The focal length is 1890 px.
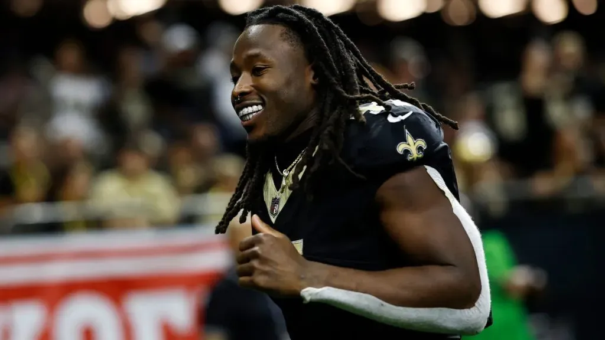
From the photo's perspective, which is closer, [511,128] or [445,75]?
[511,128]

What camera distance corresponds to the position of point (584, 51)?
21.8 meters

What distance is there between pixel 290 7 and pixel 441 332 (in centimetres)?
112

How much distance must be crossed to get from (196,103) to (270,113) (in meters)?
13.8

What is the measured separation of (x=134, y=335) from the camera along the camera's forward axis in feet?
43.7

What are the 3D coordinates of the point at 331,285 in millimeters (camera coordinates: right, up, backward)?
(74, -290, -4746)

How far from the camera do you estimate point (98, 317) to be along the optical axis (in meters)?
13.3

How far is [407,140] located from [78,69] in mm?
13330

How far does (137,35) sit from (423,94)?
346cm

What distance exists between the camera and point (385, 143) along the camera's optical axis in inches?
193

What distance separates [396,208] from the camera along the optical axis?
4.83m

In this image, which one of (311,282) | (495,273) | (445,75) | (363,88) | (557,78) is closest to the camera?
(311,282)

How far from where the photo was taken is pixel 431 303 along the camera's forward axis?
473 cm

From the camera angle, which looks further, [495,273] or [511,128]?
[511,128]

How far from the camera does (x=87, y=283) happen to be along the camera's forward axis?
43.9 feet

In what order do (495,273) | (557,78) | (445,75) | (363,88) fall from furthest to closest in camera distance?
1. (445,75)
2. (557,78)
3. (495,273)
4. (363,88)

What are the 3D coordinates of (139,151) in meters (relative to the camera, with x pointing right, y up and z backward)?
(-1.35, 0.15, -15.66)

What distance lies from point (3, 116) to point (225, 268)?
594 centimetres

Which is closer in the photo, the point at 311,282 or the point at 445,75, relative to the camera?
the point at 311,282

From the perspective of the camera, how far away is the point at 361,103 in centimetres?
540

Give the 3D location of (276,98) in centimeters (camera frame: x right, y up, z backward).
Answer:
(-7, 20, -520)

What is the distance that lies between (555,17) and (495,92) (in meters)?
5.28

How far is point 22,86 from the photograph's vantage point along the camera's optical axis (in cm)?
1861
